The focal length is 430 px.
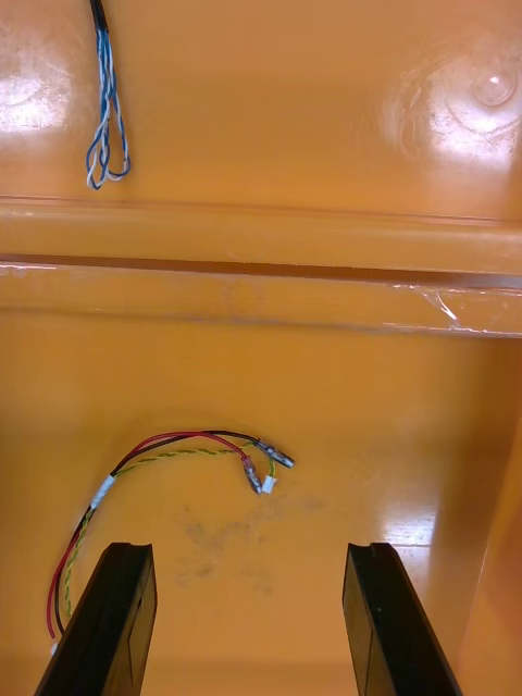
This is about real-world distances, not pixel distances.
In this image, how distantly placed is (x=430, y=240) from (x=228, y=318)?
6.8 centimetres

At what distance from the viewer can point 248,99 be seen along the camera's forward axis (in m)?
0.179

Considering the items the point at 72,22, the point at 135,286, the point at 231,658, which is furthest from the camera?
the point at 231,658

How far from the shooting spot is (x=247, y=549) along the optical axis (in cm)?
24.1

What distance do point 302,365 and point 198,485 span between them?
0.086 meters

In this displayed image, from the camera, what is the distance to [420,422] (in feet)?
0.729

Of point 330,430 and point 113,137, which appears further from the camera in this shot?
point 330,430

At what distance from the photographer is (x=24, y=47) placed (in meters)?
0.172

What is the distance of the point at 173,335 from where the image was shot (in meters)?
0.207

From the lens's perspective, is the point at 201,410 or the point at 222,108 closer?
the point at 222,108

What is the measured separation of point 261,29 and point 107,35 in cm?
6.2

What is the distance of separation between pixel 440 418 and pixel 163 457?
0.146 meters

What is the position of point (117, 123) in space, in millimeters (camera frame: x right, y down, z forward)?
(-56, -95, 180)

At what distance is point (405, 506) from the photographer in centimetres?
23.5

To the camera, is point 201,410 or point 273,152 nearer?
point 273,152

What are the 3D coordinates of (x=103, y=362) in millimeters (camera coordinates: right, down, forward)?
(-72, 7, 209)

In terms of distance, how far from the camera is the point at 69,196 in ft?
0.617

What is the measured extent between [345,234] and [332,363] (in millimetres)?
91

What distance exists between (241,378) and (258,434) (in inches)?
1.24

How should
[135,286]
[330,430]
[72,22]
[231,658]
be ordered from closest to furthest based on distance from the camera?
[135,286] → [72,22] → [330,430] → [231,658]

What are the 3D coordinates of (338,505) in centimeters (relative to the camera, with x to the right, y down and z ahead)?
(4.8, 8.6, 23.4)

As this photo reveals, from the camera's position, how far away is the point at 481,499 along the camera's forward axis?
0.236 m

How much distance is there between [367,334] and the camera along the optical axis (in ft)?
0.684
